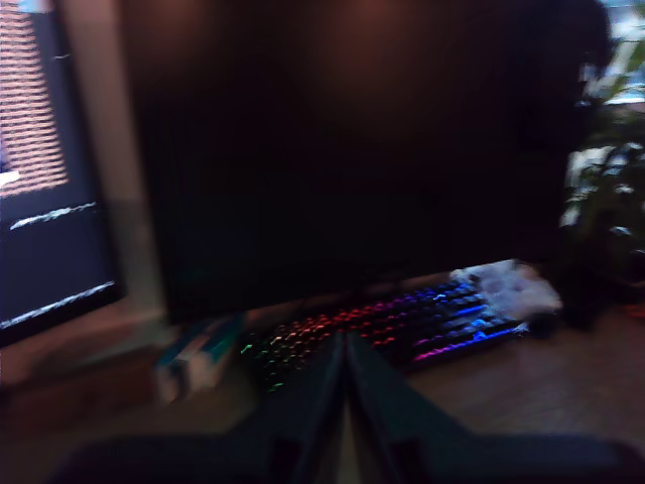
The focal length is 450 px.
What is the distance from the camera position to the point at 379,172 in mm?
507

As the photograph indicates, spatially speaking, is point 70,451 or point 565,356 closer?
point 70,451

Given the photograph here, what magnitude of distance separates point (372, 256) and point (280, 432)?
0.477 metres

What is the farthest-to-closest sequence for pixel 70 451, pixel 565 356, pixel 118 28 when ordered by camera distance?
pixel 565 356
pixel 70 451
pixel 118 28

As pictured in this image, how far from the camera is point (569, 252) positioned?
0.755 metres

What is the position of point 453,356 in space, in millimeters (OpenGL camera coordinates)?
(164, -142, -585)

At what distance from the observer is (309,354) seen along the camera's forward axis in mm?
548

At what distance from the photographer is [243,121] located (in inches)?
17.08

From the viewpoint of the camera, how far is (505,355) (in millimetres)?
602

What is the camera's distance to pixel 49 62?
0.396 meters

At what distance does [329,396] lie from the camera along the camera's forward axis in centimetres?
9.3

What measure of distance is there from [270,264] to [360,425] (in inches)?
16.08

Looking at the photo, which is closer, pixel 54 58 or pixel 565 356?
pixel 54 58

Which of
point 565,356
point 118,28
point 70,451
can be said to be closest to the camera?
point 118,28

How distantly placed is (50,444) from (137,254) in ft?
0.703

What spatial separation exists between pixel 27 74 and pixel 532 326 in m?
0.654

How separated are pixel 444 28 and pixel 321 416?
1.580 feet

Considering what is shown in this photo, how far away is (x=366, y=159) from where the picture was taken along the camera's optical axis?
49.5 cm

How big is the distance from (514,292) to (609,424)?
22.7cm

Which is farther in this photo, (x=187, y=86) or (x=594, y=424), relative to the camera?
(x=594, y=424)

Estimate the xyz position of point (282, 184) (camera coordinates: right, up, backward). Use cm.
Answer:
(-4.4, 6.5, -47.2)

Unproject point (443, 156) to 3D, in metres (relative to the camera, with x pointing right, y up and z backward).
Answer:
(0.138, 0.104, -0.529)

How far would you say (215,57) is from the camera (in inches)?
15.93
